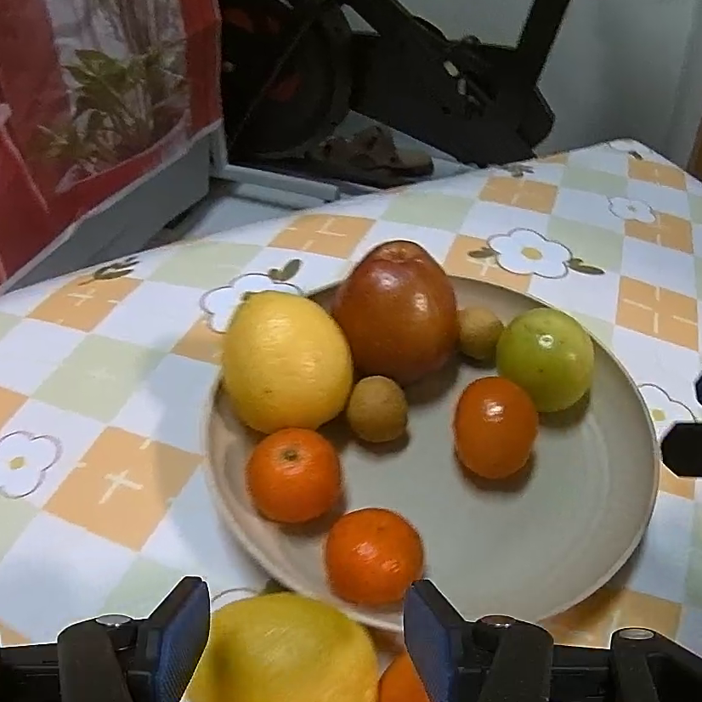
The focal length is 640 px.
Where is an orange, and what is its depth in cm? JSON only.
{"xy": [375, 552], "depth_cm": 22.0}
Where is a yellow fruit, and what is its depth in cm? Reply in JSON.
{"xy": [285, 353], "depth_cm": 25.4}
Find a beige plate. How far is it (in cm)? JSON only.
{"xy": [530, 545], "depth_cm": 24.7}
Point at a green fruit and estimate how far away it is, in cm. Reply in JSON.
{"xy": [545, 349], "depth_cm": 26.6}
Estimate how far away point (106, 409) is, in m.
0.312
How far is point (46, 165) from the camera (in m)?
0.843
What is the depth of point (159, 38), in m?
0.916
